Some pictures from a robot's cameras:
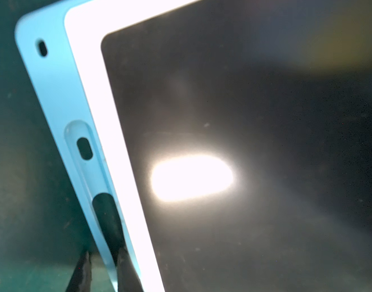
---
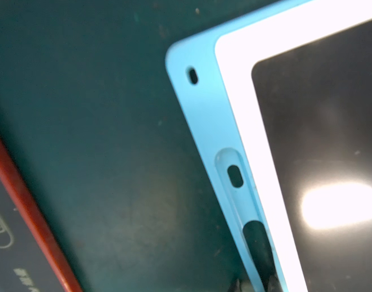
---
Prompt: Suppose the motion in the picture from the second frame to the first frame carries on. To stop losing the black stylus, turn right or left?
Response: left

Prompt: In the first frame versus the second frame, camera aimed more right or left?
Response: right

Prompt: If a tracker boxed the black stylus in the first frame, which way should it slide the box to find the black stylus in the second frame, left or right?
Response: right

